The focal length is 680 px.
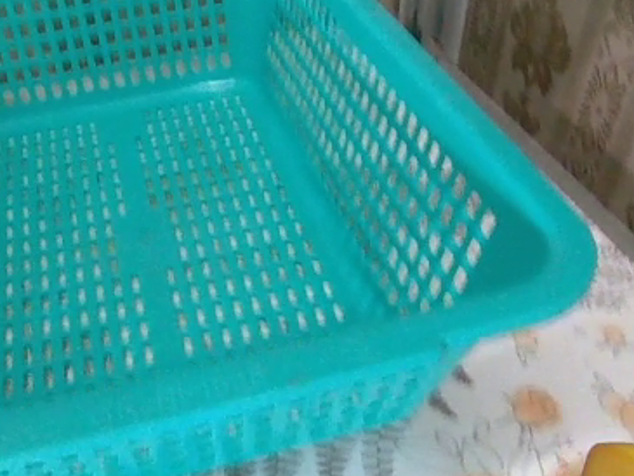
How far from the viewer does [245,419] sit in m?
0.216

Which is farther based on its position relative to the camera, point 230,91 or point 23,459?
point 230,91

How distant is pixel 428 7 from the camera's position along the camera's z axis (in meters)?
0.556

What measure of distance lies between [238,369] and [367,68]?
19.1cm

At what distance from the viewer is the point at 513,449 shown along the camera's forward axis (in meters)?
0.277

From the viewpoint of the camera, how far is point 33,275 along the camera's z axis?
0.333 meters

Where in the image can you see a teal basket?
(508, 271)

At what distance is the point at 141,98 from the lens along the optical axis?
1.474 ft

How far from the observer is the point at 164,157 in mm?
405

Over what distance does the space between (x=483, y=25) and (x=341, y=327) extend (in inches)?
12.78

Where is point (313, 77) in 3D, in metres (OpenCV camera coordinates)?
(-0.003, -0.089, 0.379)

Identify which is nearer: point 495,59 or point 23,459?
point 23,459

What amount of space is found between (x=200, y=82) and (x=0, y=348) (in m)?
0.233

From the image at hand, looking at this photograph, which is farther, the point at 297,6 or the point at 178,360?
the point at 297,6

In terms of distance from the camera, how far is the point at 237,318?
12.47 inches

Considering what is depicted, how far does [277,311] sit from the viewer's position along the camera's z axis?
320 millimetres

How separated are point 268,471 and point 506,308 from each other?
0.125 m

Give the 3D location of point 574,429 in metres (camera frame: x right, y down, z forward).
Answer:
(0.102, 0.077, 0.285)
